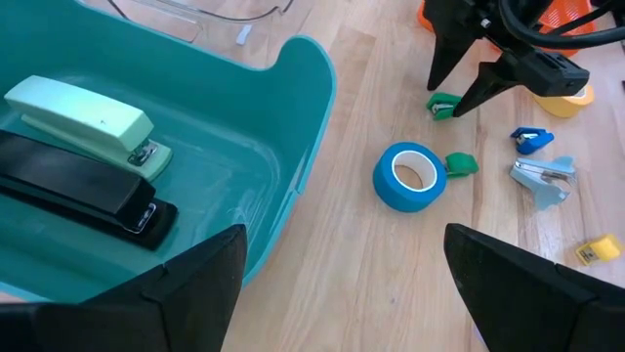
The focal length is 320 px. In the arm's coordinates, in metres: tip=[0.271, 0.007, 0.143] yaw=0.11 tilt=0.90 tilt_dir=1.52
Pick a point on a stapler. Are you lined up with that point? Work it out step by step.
Stapler: at (103, 125)
Spot straight below the gripper: (291, 304)
Gap right in the picture: about -0.140 m
Gap up in the picture: about 0.101 m
Picture right, in the arm's axes = (cos(yaw), sin(yaw)) = (cos(0.11), sin(0.11)) = (0.994, 0.110)
Picture up, in the arm's axes = (-sin(yaw), cos(yaw)) = (-0.110, 0.994)
Move = gap right * picture right + gap up * picture up = -0.140 * (0.994, 0.110) + 0.101 * (-0.110, 0.994) = (-0.150, 0.085) m
New position = tip + move = (0.271, 0.007) + (-0.150, 0.085) = (0.121, 0.092) m
Length of the move = sqrt((-0.150)^2 + 0.085^2) = 0.172 m
Lined up (within 0.02 m)? 0.172 >= 0.02, so no
